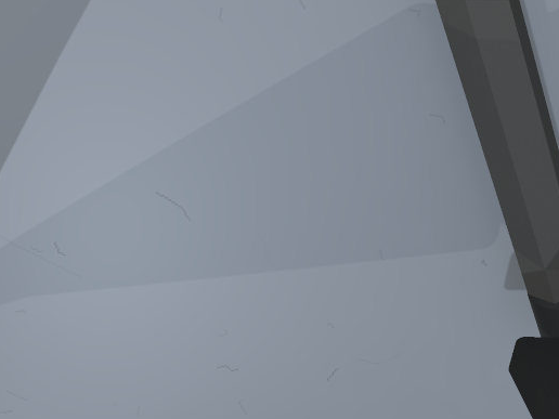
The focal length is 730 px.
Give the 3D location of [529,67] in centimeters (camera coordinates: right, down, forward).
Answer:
(3.4, -1.9, 10.1)

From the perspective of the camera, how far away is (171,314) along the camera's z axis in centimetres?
12.4

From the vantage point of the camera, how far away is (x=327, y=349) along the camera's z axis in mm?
130

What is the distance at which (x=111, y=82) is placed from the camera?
4.17 inches

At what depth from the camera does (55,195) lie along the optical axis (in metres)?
0.113

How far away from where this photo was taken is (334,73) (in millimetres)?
108

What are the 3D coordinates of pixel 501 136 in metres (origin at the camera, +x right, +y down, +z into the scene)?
(0.031, -0.010, 0.105)

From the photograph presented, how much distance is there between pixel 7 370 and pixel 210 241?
0.045m

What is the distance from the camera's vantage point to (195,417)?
135 mm

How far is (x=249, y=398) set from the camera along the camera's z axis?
13.4 cm

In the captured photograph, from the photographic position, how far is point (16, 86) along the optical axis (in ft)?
0.344
